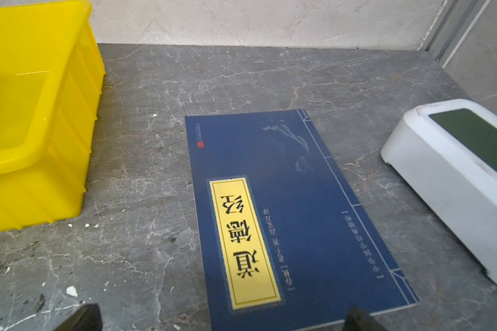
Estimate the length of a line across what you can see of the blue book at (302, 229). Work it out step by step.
Physical size: about 19.0 cm
Edges: (287, 110), (316, 327)
Size in pixels = sqrt((316 - 287)^2 + (327 - 110)^2) = 219 px
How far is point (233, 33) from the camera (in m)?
0.40
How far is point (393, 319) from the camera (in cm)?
15.6
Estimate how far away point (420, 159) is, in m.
0.20
